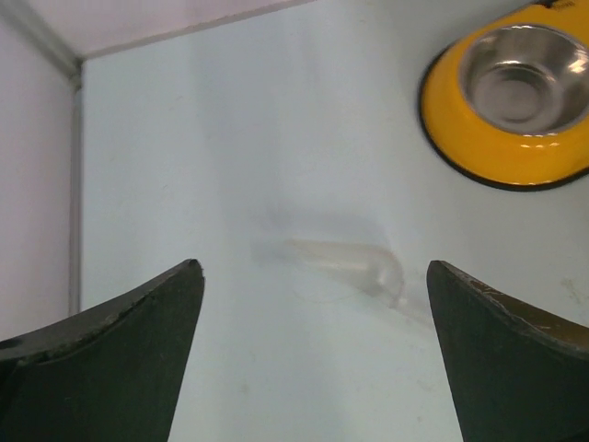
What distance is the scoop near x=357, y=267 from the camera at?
405 millimetres
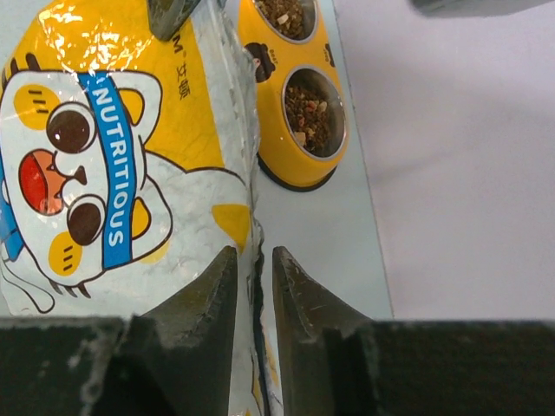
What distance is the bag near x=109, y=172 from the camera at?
184 millimetres
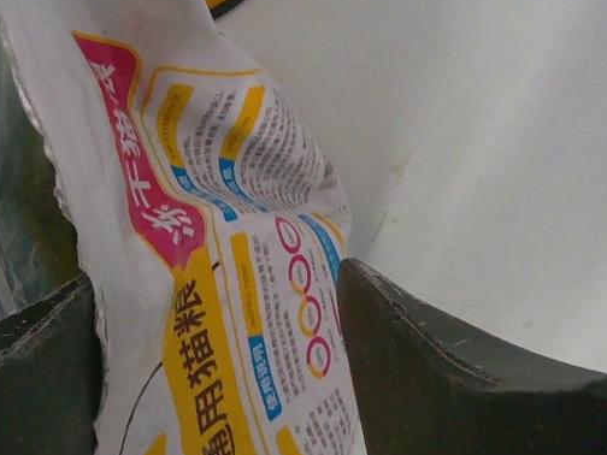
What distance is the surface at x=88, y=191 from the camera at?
117 millimetres
